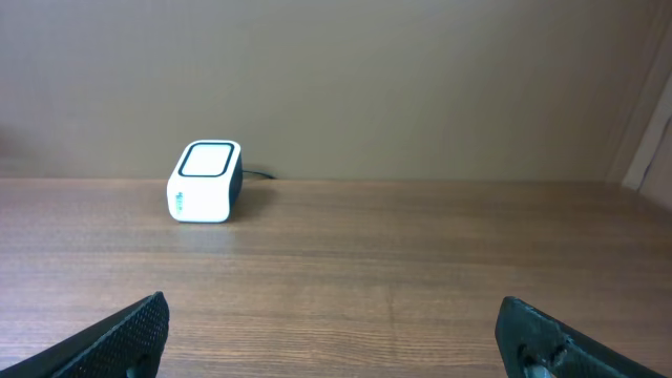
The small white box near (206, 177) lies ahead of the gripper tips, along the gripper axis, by 0.376 m.
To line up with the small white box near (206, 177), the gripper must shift left.
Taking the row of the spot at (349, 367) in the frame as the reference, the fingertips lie above it.
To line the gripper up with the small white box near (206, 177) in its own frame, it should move 0.184 m to the left and 0.118 m down.
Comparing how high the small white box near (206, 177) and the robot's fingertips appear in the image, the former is higher.
